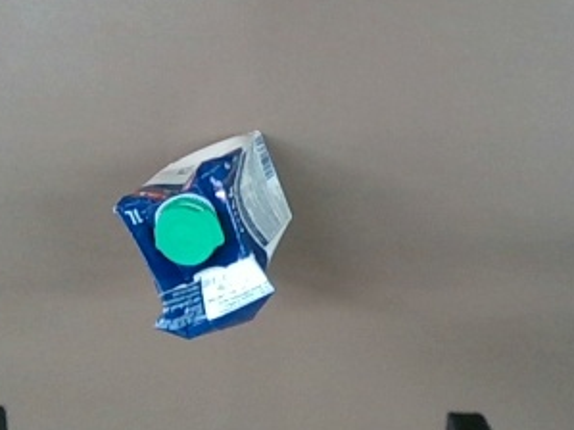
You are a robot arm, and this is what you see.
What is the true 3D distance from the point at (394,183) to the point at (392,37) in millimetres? Roughly 106 mm.
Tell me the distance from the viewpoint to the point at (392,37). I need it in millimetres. About 529 mm.
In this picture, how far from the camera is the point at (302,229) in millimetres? 558 mm.
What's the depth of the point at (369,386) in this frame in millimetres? It's about 579 mm away.
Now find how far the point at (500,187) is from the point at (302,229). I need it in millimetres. Roughly 149 mm in a straight line.
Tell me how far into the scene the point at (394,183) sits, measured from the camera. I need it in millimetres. About 549 mm from the camera.
